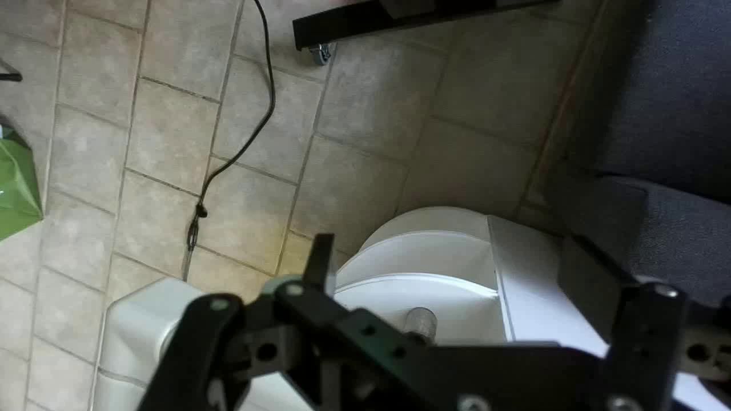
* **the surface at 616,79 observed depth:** 63.6 cm
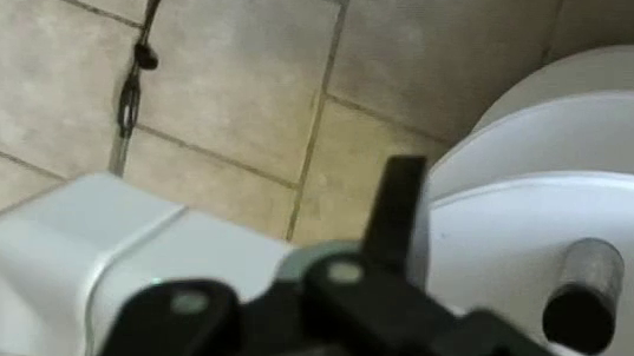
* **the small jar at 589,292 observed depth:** 52.4 cm
